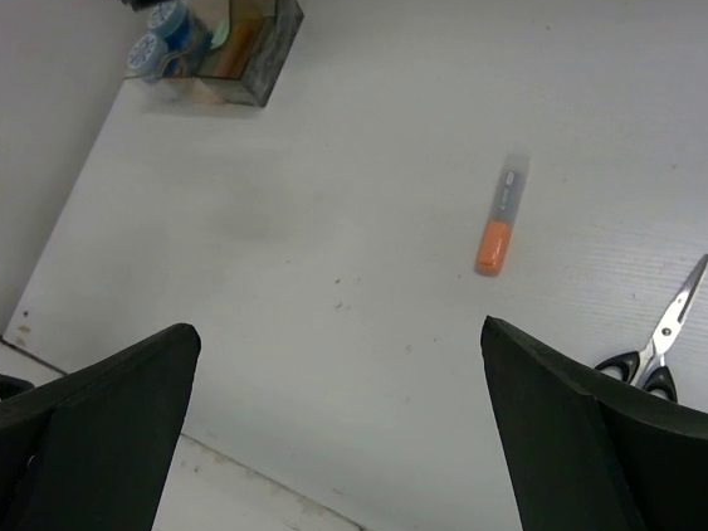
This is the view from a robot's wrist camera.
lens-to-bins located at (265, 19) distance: 69 centimeters.
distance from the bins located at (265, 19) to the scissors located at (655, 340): 62 centimeters.
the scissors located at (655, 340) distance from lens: 38 centimeters.
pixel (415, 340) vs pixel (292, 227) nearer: Pixel (415, 340).
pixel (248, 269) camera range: 58 centimeters.
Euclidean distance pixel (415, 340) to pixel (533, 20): 36 centimeters.
